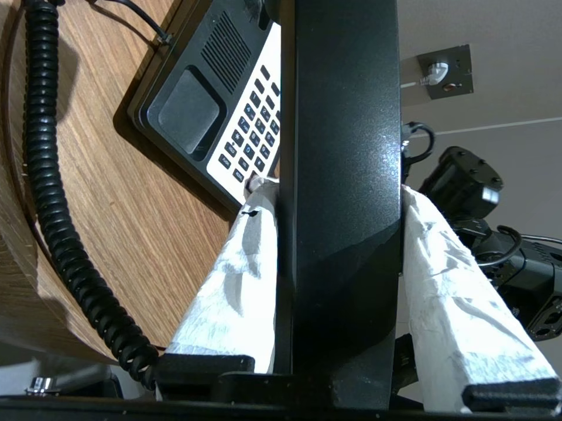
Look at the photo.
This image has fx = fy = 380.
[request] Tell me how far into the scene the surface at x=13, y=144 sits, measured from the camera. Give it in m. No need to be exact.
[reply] 0.22 m
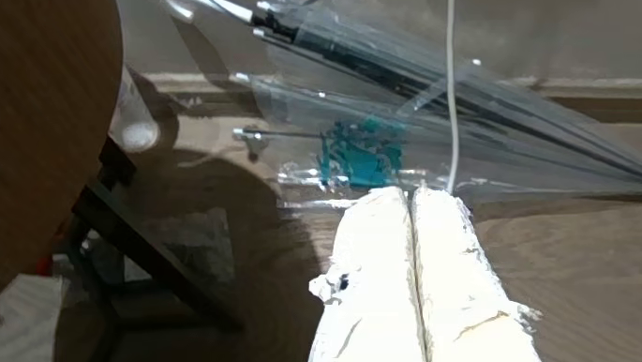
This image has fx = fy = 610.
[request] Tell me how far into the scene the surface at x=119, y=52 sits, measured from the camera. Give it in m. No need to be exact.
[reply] 0.38 m
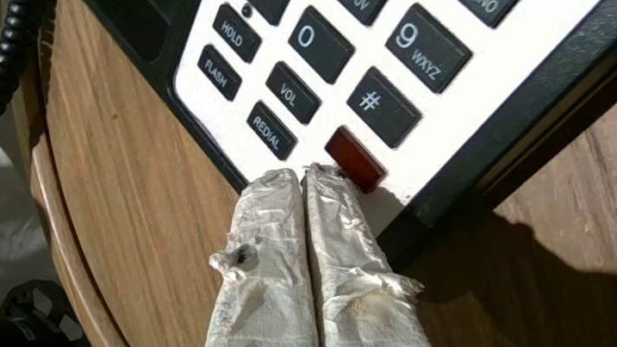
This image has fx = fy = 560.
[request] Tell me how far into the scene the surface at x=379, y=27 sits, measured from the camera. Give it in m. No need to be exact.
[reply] 0.11 m
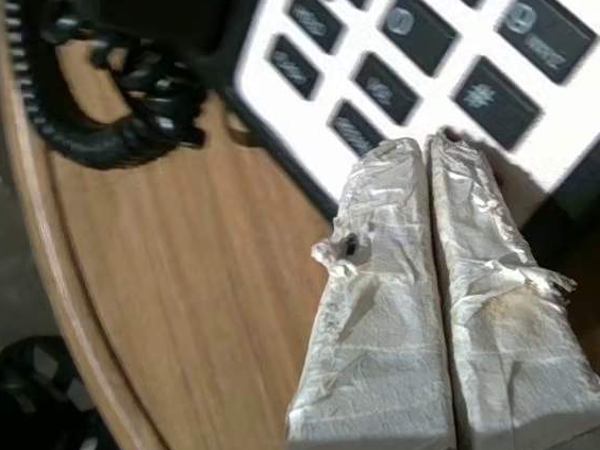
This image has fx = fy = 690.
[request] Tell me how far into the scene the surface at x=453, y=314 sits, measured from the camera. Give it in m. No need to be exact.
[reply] 0.09 m
